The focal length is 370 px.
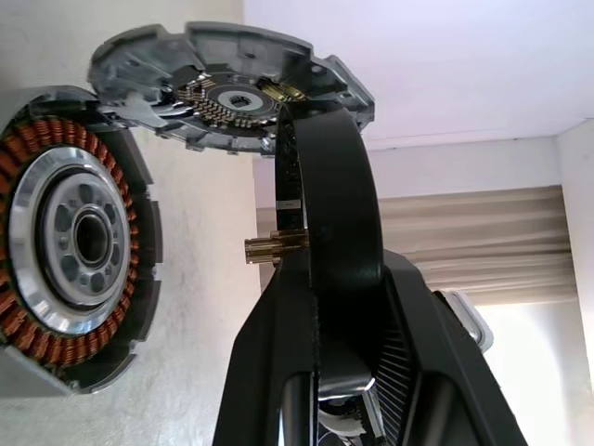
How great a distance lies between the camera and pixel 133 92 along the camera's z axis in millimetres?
112

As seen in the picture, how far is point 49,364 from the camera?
0.348 ft

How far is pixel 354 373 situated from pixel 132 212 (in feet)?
0.410

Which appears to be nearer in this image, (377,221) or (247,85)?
(377,221)

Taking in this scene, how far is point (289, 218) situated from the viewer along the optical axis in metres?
0.141

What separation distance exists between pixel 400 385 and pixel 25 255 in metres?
0.102

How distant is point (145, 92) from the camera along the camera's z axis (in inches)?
4.45

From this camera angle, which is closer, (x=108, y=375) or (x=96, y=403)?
(x=108, y=375)

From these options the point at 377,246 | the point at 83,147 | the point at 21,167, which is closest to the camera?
the point at 377,246

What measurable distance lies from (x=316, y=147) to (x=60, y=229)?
87mm

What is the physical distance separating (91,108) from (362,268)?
0.109m

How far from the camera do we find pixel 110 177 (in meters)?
0.141

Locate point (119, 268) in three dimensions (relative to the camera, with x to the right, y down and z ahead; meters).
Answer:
(-0.071, 0.018, 0.145)

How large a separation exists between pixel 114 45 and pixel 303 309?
77 millimetres

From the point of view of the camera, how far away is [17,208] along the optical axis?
98 millimetres

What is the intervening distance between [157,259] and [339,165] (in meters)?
0.123

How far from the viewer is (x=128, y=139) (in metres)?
0.147

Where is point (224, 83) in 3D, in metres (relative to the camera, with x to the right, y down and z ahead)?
(-0.022, -0.042, 0.109)

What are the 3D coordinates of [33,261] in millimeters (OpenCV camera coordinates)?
(-75, 11, 102)

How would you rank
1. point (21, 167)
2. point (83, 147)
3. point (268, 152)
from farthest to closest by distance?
point (268, 152)
point (83, 147)
point (21, 167)

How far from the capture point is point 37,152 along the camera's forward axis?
10.6 cm

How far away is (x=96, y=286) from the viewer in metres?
0.128
